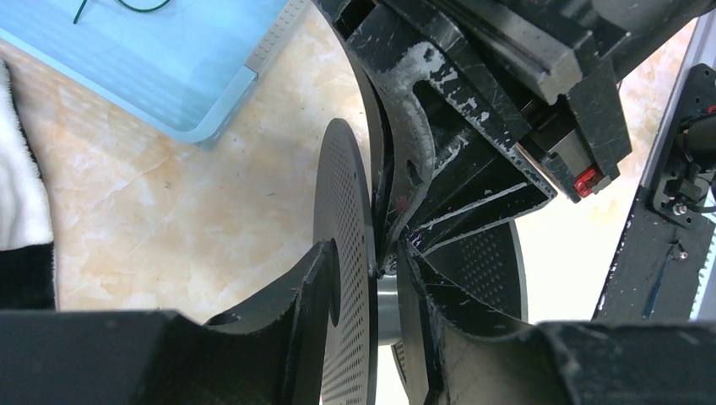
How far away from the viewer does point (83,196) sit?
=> 286 millimetres or so.
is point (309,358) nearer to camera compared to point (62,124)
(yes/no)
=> yes
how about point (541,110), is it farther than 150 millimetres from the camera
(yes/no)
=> no
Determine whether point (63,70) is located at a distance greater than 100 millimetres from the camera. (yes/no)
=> yes
